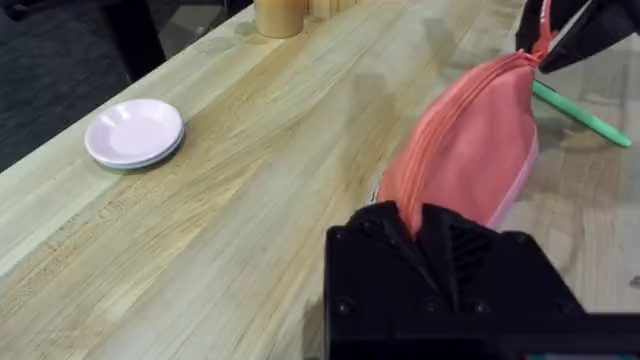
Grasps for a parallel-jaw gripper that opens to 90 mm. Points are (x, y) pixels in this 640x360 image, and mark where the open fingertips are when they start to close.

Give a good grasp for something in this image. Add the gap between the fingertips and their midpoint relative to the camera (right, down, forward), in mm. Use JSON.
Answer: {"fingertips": [[87, 161], [189, 123]], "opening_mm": 90, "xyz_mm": [-158, -38, 326]}

